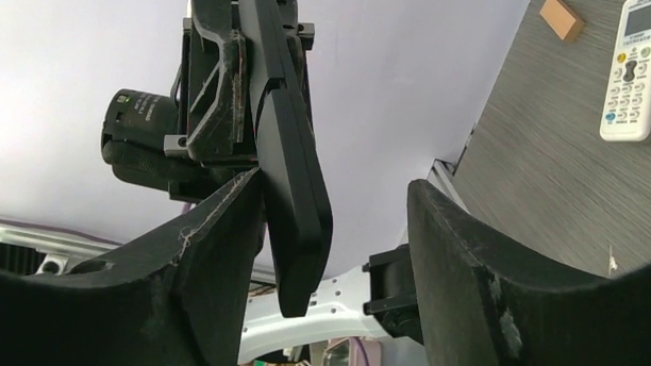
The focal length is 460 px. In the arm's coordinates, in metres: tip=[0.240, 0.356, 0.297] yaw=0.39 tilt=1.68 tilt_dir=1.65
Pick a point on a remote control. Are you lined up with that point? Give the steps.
Remote control: at (630, 120)
Spot straight below the gripper: (333, 185)
Offset right in the image ~ -0.010 m, ignoring height (the point only appears right of the landing spot because of the viewpoint)
Offset up in the image ~ 0.203 m
Image right, in the arm's axes = (cos(yaw), sin(yaw)) = (cos(0.39), sin(0.39)) = (0.925, 0.380)
Image up, in the arm's axes = (-sin(yaw), cos(yaw)) = (-0.380, 0.925)
Move = offset right * image right + offset up * image up = -0.010 * (0.925, 0.380) + 0.203 * (-0.380, 0.925) = (-0.086, 0.184) m
Target = tip + move = (0.240, 0.356) + (-0.086, 0.184) = (0.154, 0.540) m
Distance to move = sqrt((-0.086)**2 + 0.184**2) = 0.203 m
Lined up (within 0.02 m)? 0.203 >= 0.02, so no
